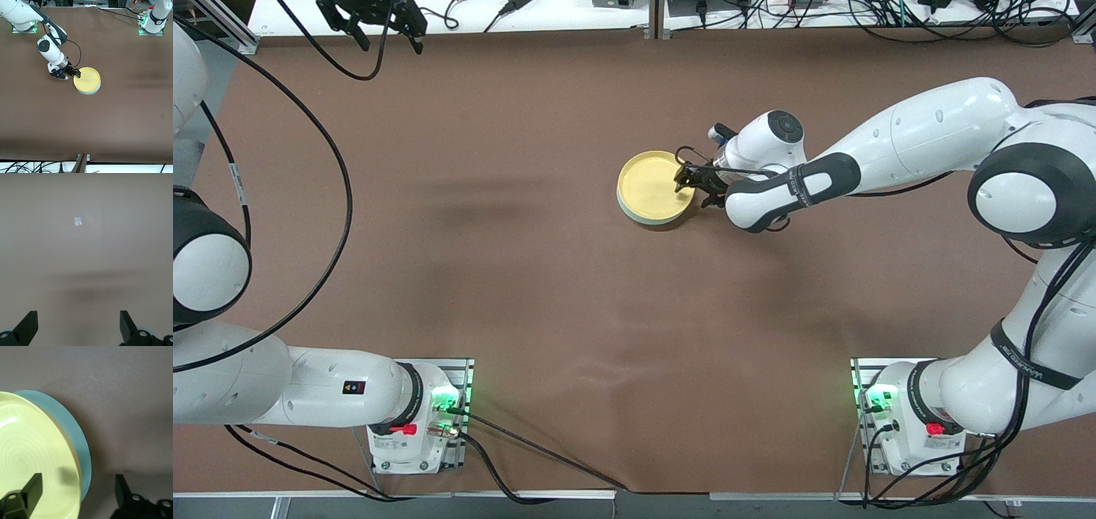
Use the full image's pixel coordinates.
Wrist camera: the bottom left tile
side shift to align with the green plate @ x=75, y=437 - 0.6 cm to the left
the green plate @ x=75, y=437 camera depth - 17.3 cm
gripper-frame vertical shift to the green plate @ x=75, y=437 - 4.3 cm up
